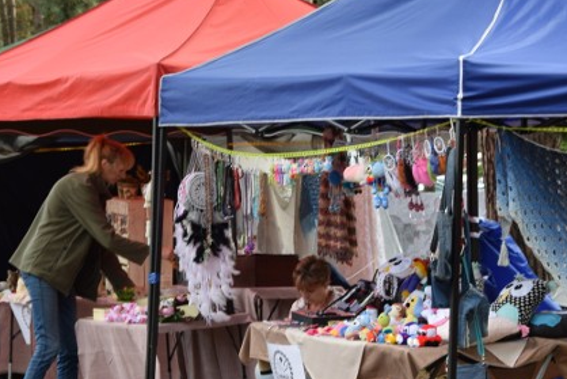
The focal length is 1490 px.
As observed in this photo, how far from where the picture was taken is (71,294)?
10.1 meters

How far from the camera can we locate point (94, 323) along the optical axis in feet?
33.5

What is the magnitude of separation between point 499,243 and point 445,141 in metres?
0.96

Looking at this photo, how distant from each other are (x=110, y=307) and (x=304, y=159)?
2499 mm

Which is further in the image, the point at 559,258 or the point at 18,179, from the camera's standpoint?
the point at 18,179

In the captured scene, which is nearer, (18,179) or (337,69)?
(337,69)

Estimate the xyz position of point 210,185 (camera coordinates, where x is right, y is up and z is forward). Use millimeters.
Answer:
(-471, 26, 9816)

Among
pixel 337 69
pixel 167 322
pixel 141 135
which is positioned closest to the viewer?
pixel 337 69

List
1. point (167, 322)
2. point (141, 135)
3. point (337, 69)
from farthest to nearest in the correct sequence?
point (141, 135), point (167, 322), point (337, 69)

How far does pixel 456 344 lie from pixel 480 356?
1.40 ft

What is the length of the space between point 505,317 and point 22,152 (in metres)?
7.32

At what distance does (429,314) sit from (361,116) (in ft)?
4.17

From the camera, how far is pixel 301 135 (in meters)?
11.3

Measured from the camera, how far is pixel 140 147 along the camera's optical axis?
1388 cm

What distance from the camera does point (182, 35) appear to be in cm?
1016

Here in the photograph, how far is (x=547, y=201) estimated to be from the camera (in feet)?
26.0

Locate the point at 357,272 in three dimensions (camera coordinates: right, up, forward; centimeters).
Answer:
(52, -59, 1058)

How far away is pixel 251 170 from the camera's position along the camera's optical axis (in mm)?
9437

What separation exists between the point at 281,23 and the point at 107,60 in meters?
1.44

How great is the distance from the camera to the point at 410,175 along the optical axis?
827cm

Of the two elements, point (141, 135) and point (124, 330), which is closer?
point (124, 330)

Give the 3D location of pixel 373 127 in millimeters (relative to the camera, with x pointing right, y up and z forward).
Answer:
(583, 404, 9652)

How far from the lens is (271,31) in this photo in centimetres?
969
